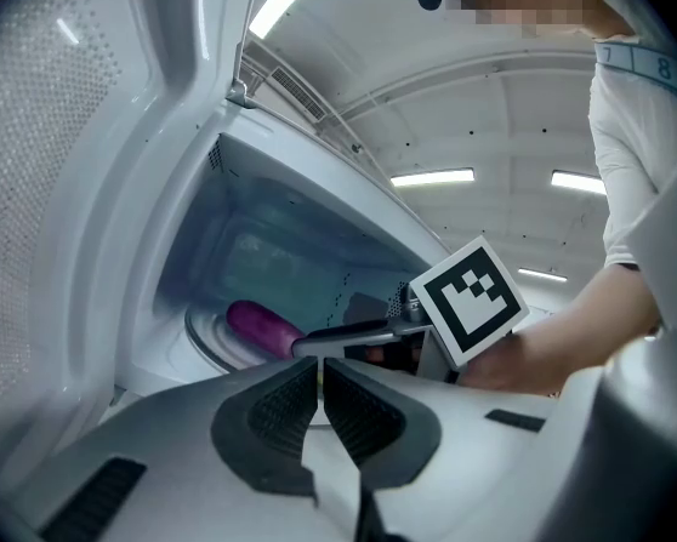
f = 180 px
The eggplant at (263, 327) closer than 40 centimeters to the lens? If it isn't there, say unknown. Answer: Yes
